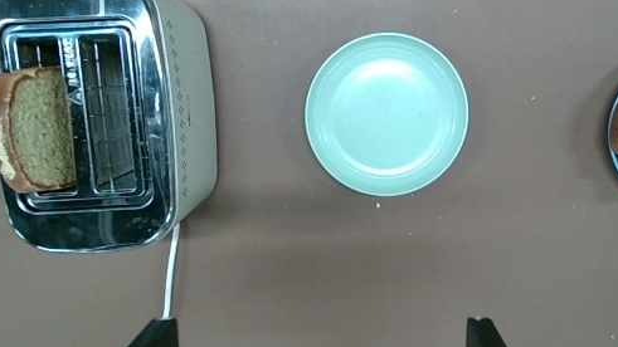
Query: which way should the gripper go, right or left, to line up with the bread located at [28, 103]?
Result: left
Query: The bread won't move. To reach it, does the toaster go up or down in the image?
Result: down
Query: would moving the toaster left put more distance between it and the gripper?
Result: yes
